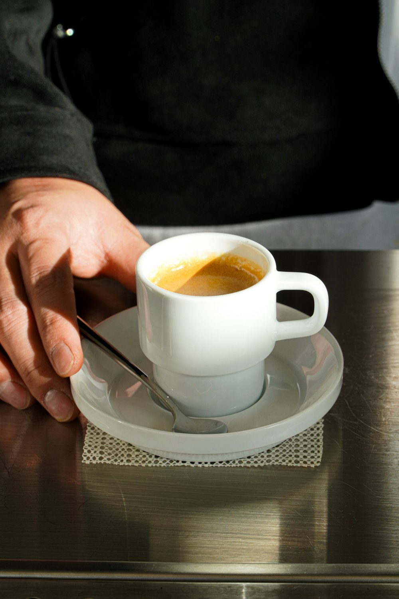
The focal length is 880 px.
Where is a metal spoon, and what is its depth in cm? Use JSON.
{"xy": [153, 388], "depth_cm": 44.8}
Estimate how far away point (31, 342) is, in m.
0.489
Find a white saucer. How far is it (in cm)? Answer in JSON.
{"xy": [247, 429], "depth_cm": 43.5}
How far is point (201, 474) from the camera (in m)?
0.425
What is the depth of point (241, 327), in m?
0.423
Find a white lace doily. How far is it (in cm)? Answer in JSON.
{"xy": [274, 456], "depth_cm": 43.1}
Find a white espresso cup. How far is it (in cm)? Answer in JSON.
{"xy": [216, 324], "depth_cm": 41.8}
